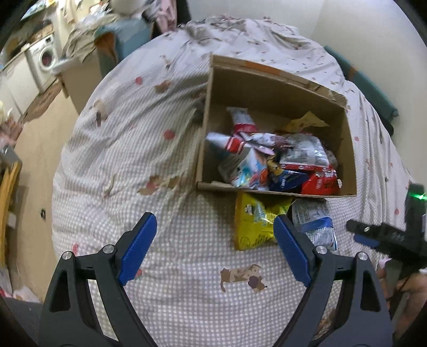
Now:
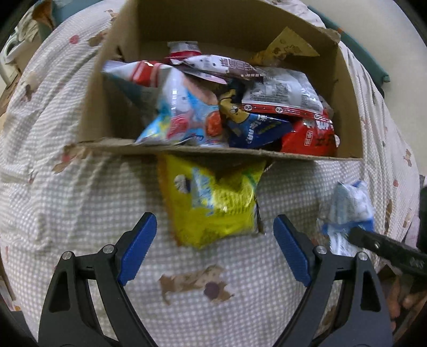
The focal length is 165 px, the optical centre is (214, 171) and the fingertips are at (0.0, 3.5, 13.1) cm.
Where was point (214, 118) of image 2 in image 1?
[264, 173]
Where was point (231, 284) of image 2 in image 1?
[265, 278]
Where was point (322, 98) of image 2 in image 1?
[331, 152]
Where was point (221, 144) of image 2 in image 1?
[264, 187]
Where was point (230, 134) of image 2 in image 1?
[270, 181]
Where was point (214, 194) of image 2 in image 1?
[266, 215]
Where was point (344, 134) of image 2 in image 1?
[345, 178]
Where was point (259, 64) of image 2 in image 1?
[290, 132]
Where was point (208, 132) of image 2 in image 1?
[260, 180]
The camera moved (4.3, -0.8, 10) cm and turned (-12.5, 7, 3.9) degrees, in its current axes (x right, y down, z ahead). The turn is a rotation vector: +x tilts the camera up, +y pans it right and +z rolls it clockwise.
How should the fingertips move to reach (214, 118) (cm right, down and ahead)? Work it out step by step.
Same point in image 1: (264, 173)
Lens distortion: too large to triangulate
Estimated depth ≈ 14.0 cm
Right of the camera = (x - centre x) · depth / focal length = (214 - 214) · 14.0 / 165 = 0.0 cm
Down from the camera = (y - centre y) · depth / focal length = (118 - 171) · 14.0 / 165 = -4.5 cm
Offset = (right, down, depth) - fingertips = (0.0, -4.5, 14.0) - (0.0, 3.5, 13.1) = (0.0, -8.0, 0.9) cm
Is that point where the fingertips would close? no
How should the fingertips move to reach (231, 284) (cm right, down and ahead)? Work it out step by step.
Same point in image 1: (265, 278)
Lens distortion: too large to triangulate
Estimated depth ≈ 14.0 cm
Right of the camera ≈ 1.8 cm
Down from the camera ≈ 11.7 cm
Offset = (right, down, depth) - fingertips = (1.8, 11.7, 14.0) - (0.0, 3.5, 13.1) = (1.8, 8.2, 0.9) cm
Is that point where the fingertips would close? no
